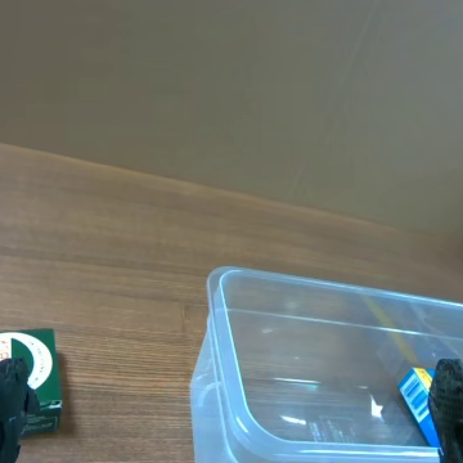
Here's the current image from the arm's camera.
| the container at (315, 342) offset from the jaw tips along pointing direction (metres) | 0.187 |
| lateral gap from the jaws to the container at (315, 342) (metres; count right as positive) | 0.066 |
